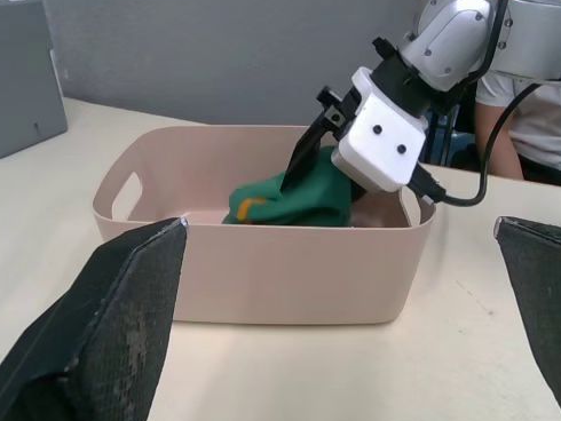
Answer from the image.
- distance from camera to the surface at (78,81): 30 inches
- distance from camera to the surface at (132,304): 3 inches
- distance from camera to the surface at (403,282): 13 inches
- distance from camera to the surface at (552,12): 10 inches
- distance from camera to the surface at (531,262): 3 inches
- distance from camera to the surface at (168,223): 4 inches
